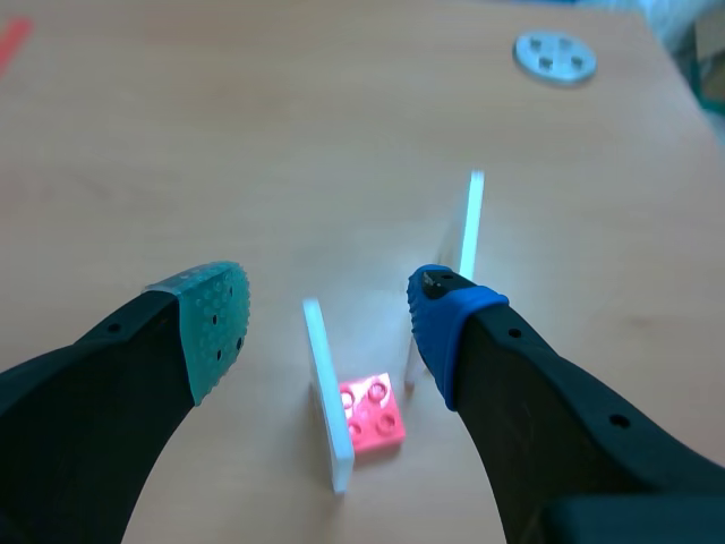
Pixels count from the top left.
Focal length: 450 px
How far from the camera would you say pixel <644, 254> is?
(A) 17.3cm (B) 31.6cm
(B)
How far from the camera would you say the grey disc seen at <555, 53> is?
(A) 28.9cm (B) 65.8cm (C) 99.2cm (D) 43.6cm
(D)
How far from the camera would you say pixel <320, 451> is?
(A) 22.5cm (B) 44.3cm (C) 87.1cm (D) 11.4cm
(A)
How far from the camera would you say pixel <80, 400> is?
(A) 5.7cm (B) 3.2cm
(A)
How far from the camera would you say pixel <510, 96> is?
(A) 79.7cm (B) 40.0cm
(B)
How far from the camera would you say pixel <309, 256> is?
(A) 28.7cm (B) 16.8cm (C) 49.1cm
(A)
